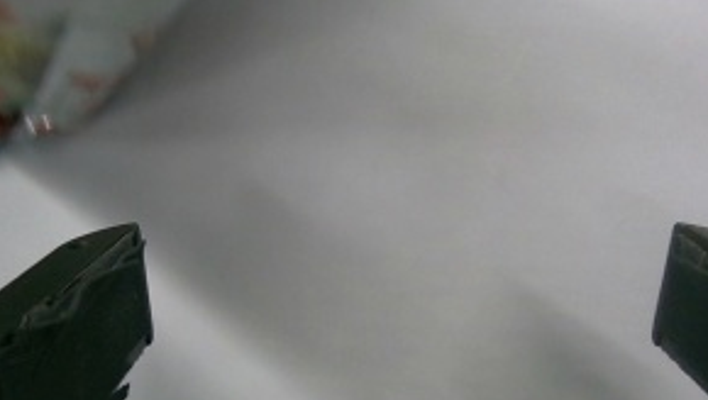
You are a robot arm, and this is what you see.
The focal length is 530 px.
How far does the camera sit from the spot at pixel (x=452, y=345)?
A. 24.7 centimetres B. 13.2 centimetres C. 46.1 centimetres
B. 13.2 centimetres
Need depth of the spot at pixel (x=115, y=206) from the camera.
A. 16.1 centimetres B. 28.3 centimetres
A. 16.1 centimetres
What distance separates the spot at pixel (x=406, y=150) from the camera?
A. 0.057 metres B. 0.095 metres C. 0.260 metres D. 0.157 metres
D. 0.157 metres
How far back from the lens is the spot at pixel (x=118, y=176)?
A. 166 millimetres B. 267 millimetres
A. 166 millimetres
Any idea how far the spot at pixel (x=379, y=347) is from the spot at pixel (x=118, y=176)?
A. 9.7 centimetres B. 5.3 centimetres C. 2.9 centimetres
A. 9.7 centimetres
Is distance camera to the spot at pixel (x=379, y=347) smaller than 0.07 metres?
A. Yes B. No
B. No
